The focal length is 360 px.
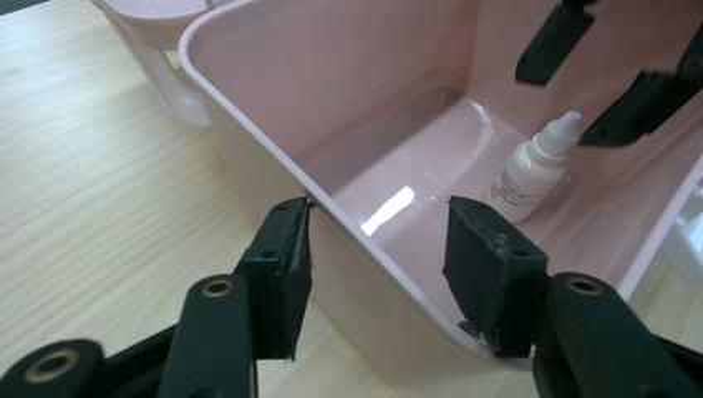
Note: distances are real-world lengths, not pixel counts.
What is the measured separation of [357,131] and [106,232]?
0.175m

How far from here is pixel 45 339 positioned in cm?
18.6

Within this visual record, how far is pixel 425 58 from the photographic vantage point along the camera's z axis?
26.6 centimetres

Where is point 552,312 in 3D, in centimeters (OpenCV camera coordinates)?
(3.5, 2.0, 6.2)

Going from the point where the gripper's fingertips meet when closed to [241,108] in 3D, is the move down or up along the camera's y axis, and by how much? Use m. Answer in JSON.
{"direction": "up", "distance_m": 0.050}

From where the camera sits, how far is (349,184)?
0.248 m

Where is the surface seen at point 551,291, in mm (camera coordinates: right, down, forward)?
(36, 16, 64)

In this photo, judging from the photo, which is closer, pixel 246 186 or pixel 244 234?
pixel 246 186

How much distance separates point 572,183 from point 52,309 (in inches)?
13.39

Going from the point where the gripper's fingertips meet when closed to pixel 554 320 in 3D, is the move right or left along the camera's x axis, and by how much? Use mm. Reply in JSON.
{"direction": "right", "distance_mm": 25}

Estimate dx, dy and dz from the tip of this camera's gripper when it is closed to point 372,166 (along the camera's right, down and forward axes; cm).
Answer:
(0.5, -3.1, 14.4)

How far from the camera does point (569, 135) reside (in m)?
0.189

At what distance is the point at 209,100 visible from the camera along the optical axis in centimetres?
10.9

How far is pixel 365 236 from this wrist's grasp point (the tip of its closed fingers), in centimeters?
3.4

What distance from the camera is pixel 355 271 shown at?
9.5cm

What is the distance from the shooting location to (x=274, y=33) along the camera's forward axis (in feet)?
0.521

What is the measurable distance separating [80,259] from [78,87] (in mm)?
154

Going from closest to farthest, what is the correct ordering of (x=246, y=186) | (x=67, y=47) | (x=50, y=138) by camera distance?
(x=246, y=186) < (x=50, y=138) < (x=67, y=47)

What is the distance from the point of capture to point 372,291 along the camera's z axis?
0.308 feet

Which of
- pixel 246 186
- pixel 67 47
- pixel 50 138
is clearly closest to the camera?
pixel 246 186

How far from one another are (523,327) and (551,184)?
0.558 feet

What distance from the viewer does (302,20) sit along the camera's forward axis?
16.6cm

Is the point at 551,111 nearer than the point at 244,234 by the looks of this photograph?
No

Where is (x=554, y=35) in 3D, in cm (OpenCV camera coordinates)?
(10.2, -8.2, 17.9)

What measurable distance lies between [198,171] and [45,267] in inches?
3.97

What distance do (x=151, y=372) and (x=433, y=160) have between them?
0.768 ft

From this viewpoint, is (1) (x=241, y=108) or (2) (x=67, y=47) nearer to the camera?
(1) (x=241, y=108)
